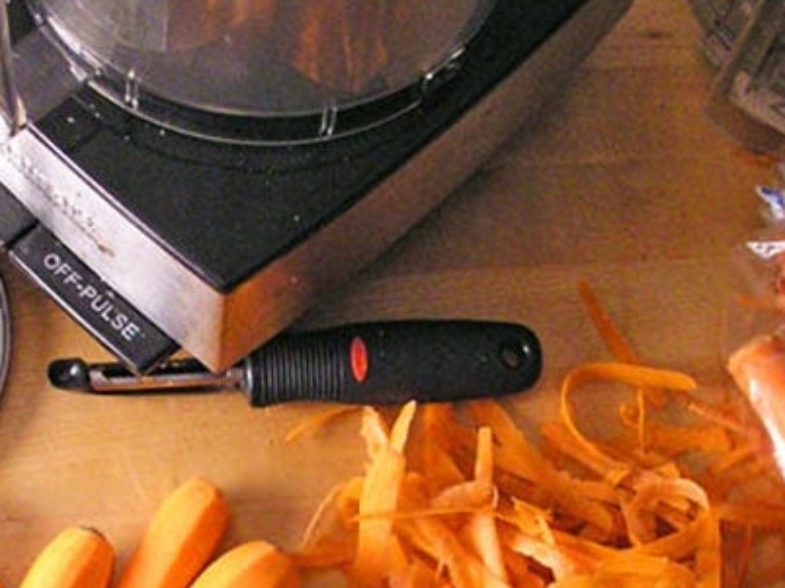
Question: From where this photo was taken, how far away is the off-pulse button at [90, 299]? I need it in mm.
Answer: I'd say 866 millimetres.

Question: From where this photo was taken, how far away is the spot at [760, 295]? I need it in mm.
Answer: I'd say 919 millimetres.

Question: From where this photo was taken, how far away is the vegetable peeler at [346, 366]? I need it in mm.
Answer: I'd say 880 millimetres.

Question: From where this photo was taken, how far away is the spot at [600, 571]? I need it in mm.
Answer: I'd say 847 millimetres.

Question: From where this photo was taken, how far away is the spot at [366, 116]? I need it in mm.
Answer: I'd say 834 millimetres.

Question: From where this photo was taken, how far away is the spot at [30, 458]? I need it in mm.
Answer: I'd say 879 millimetres.

